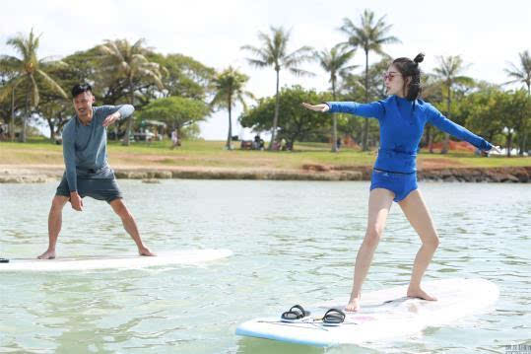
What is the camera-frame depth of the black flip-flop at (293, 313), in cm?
538.3
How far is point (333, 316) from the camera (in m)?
5.32
